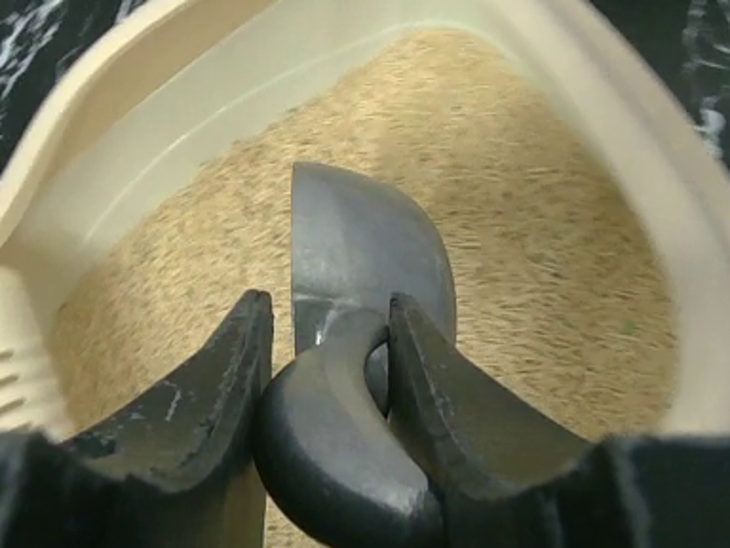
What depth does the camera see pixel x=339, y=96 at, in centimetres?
39.1 cm.
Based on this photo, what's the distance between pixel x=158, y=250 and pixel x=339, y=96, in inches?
5.2 in.
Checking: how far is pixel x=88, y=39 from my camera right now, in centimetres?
46.8 cm.
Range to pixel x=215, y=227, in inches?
15.8 in.
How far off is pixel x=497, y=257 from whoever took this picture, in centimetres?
34.9 cm.
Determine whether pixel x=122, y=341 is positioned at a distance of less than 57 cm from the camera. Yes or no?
Yes.
